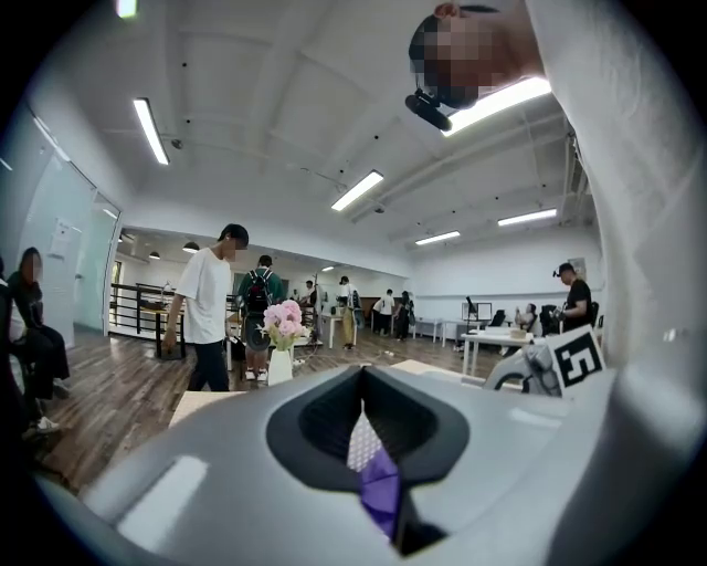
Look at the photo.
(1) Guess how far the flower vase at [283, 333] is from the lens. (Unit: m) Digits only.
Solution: 0.444
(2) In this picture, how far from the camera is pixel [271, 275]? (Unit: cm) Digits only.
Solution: 186.0
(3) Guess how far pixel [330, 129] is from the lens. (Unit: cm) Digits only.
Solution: 200.7
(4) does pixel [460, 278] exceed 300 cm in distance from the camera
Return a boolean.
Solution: True
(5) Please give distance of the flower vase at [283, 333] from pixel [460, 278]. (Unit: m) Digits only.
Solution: 4.955
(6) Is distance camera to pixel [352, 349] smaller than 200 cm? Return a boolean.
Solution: False
